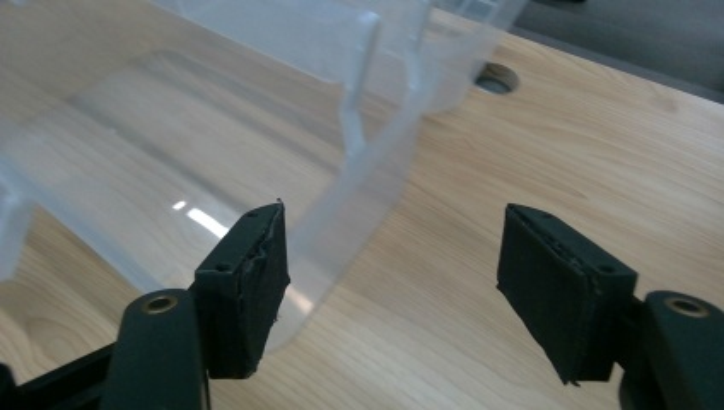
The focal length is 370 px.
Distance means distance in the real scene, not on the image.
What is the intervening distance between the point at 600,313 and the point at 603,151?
0.957 ft

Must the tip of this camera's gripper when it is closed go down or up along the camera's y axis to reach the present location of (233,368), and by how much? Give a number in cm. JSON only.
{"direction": "down", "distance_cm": 2.5}

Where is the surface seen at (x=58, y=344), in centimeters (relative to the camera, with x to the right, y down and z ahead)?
(-17.4, 8.0, 21.2)

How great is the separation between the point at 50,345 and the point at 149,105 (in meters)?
0.208

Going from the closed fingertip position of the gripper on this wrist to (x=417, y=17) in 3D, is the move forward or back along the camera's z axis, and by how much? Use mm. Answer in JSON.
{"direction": "forward", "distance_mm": 74}

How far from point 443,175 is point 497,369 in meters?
0.142

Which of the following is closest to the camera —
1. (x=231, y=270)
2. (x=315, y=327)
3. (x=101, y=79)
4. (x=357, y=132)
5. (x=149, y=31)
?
(x=231, y=270)

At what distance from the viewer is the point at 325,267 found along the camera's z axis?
0.792ft

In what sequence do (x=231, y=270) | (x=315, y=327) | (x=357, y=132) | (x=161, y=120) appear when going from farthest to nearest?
(x=161, y=120)
(x=315, y=327)
(x=357, y=132)
(x=231, y=270)

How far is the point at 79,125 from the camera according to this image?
0.315 m

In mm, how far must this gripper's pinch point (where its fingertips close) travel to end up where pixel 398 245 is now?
142

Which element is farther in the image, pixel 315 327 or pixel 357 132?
pixel 315 327

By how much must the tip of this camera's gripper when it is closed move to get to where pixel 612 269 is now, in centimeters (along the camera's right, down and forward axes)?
(3.8, 0.6, -4.3)

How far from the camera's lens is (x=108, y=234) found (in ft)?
0.831

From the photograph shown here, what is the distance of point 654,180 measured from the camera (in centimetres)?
28.9

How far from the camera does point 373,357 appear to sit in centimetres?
21.0

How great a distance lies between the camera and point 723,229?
10.37 inches

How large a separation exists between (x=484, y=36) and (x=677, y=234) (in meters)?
0.250

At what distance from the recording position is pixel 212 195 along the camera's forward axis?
0.273 m

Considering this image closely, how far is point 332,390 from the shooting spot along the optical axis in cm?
20.1

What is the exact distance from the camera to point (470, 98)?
342mm

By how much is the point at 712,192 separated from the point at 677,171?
0.027 meters

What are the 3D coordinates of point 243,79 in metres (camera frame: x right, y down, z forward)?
(-0.112, -0.119, 0.351)

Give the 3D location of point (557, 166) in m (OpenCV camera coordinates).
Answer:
(0.157, -0.030, 0.296)

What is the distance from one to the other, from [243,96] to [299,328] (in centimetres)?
22.0

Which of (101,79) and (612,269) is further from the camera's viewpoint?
(101,79)

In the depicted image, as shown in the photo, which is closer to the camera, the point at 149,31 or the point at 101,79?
the point at 101,79
